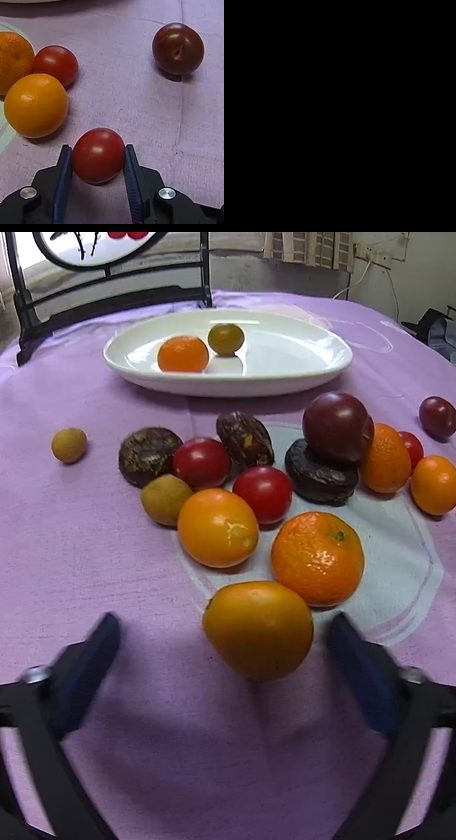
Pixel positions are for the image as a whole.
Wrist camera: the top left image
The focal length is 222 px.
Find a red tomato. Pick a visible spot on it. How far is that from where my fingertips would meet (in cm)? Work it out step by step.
Where the fingertips would meet: pixel (100, 156), depth ≈ 12.9 cm
Red tomato: pixel (99, 155), depth ≈ 10.5 cm
Ahead = object depth - fingertip depth = 10.5 - 12.9 = -2.4 cm
Right of the fingertips ≈ -0.1 cm
Down from the fingertips ≈ -0.8 cm
Distance = √(ahead² + right² + down²) = √((-2.4)² + (-0.1)² + (-0.8)²) = 2.5 cm
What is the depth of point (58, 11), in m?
0.22
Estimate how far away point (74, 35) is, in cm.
19.4
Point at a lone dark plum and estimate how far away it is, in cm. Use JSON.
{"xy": [178, 49], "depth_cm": 14.8}
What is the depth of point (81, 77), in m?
0.17
